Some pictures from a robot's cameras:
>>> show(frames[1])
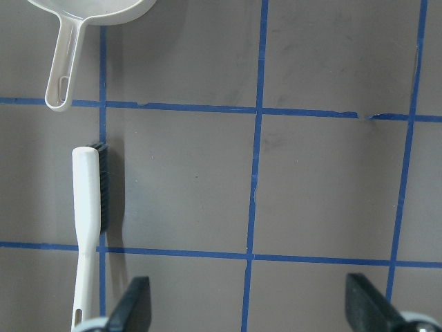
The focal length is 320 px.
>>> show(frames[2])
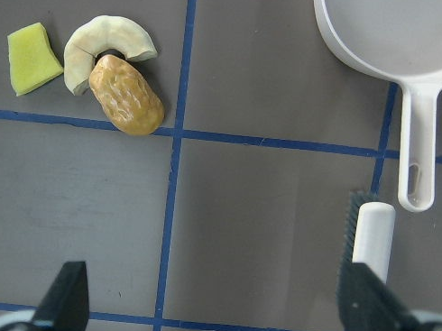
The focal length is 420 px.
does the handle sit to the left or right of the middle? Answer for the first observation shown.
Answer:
left
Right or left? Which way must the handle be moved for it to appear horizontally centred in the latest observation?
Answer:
left
